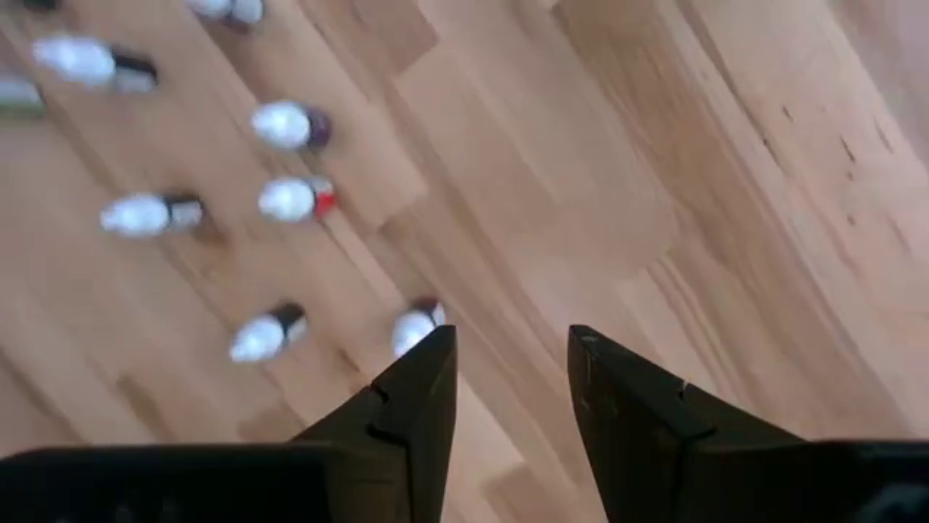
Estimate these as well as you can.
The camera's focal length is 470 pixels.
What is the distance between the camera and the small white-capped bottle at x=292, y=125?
19.1 cm

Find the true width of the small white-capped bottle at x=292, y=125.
1.9 cm

